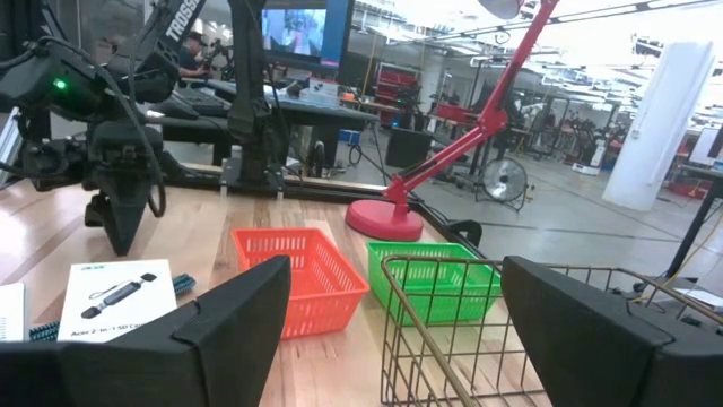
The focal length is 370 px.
the green bin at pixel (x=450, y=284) distance along gripper axis - 318 millimeters
the small orange crate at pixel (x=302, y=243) depth along approach from fingertips - 337 millimeters
fingers-to-green bin vertical offset, gripper frame - Down: 208 millimeters
